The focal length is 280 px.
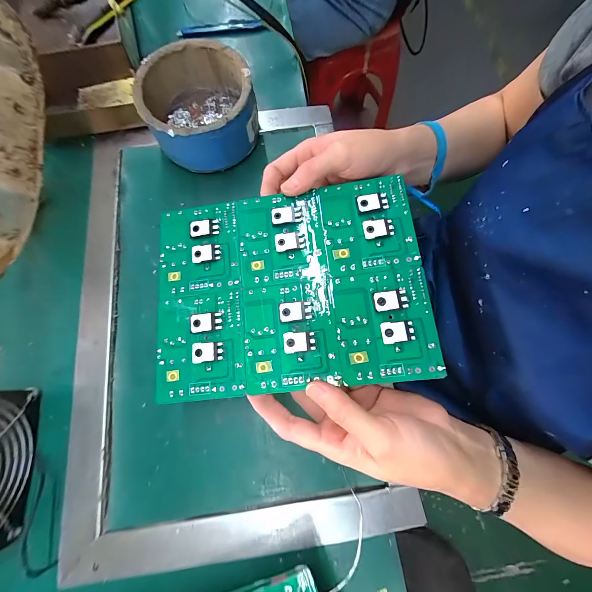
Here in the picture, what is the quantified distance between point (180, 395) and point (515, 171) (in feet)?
0.987

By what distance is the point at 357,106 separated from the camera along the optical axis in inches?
52.79

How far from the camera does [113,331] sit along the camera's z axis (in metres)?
0.285

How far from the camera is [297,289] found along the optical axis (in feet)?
0.750

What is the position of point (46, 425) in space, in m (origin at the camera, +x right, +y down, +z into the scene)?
(-0.228, 0.118, 0.260)

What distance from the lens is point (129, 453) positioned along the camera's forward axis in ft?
0.837

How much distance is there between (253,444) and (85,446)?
149 mm

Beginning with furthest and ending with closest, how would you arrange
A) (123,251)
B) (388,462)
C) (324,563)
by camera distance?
(123,251) > (324,563) > (388,462)

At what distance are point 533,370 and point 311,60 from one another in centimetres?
98.2

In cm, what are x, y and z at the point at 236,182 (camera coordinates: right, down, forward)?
(-7.4, -14.1, 35.4)

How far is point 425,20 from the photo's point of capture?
899 mm

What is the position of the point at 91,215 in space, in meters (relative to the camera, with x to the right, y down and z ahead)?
(-0.230, -0.090, 0.318)

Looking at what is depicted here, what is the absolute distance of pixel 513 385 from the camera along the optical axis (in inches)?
9.04

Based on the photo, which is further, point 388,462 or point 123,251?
point 123,251

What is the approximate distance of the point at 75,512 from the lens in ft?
0.780

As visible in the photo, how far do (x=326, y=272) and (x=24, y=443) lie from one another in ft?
0.973

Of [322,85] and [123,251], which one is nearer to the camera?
[123,251]

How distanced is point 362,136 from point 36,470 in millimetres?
403

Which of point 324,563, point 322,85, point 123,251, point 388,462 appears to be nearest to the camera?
point 388,462

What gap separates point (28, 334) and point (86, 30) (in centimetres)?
35.4

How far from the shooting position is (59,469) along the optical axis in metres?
0.248

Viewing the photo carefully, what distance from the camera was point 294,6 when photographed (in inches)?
29.14
